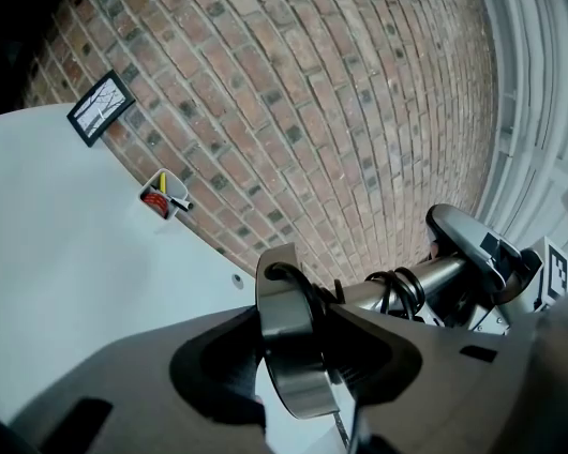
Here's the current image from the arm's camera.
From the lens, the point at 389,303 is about 5 inches away.
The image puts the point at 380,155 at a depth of 18 inches.
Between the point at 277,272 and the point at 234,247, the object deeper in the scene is the point at 234,247.
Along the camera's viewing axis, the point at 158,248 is 13 inches out.
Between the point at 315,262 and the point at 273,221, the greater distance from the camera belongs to the point at 315,262.
